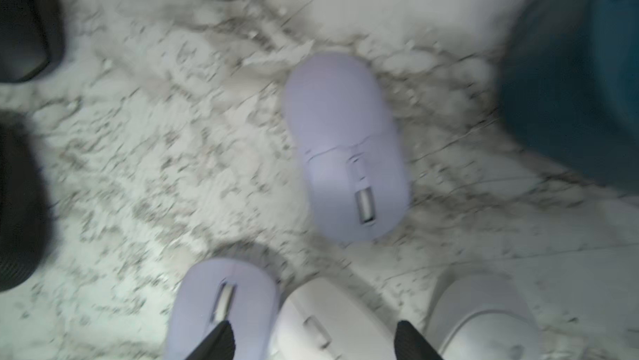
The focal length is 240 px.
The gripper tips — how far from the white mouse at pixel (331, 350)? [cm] Roughly 4.8 centimetres
